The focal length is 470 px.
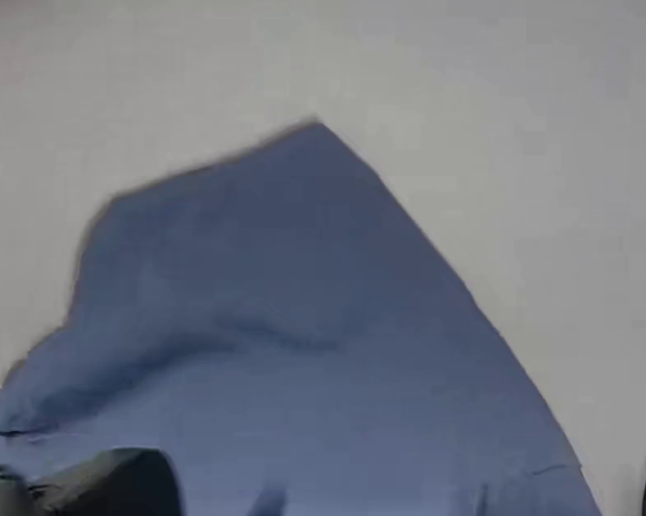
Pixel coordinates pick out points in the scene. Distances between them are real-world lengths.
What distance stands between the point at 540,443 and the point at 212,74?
32.2cm

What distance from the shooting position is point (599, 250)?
180mm

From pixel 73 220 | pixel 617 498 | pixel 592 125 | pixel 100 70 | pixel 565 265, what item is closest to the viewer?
pixel 617 498

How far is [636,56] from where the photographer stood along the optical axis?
10.36 inches

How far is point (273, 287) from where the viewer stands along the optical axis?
202mm

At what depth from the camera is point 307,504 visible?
14.6cm

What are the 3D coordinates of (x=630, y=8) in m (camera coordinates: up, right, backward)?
(0.225, 0.265, -0.309)

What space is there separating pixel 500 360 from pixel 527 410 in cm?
2.2

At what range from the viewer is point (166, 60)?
0.367 metres

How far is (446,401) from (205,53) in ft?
1.082

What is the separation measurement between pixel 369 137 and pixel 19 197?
0.818 ft

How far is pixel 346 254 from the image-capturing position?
205 mm

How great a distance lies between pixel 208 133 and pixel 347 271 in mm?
145

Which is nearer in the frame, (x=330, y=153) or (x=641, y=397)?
(x=641, y=397)

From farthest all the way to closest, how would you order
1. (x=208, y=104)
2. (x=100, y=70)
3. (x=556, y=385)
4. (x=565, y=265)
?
(x=100, y=70)
(x=208, y=104)
(x=565, y=265)
(x=556, y=385)

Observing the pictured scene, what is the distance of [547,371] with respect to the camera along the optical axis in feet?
0.511

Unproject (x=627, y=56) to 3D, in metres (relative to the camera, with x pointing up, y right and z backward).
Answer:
(0.148, 0.216, -0.265)

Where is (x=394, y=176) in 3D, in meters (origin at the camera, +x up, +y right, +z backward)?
(0.041, 0.035, -0.230)

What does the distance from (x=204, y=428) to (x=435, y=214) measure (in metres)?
0.136

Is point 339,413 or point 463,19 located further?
point 463,19

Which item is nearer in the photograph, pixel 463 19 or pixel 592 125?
pixel 592 125

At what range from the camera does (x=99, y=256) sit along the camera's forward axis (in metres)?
0.236

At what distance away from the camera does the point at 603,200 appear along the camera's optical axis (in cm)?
19.5
